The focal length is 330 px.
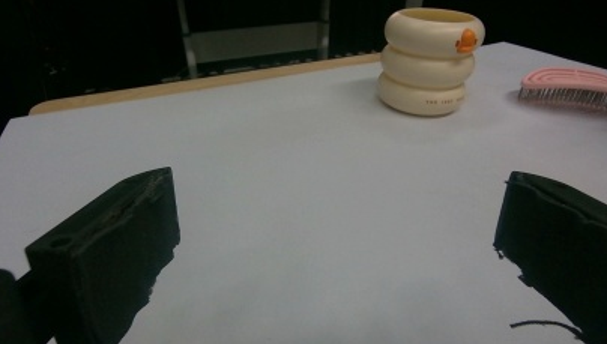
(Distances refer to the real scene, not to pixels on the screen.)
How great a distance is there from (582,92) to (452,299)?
35.1 cm

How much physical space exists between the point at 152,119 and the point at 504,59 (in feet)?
1.849

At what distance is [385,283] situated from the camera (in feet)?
0.629

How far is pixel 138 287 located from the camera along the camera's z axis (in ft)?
0.232

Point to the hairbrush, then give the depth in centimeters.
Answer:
[574, 86], 37.2 centimeters

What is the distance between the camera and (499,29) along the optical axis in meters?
1.205

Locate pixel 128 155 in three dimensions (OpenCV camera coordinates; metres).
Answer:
(-0.159, -0.015, 0.297)

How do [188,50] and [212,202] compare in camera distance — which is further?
[188,50]

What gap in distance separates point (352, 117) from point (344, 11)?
1.922 m

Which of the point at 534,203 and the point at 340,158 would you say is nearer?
the point at 534,203

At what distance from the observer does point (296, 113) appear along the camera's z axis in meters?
0.372

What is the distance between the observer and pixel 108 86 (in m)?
1.587

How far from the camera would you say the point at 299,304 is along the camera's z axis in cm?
18.1

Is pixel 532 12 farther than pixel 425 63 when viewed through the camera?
Yes

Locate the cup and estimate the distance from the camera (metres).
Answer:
[430, 60], 0.331 metres

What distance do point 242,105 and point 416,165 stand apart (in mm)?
210

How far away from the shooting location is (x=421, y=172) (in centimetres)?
28.2

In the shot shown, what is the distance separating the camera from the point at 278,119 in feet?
1.174

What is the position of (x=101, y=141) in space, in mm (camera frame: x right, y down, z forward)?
(-195, -29, 315)
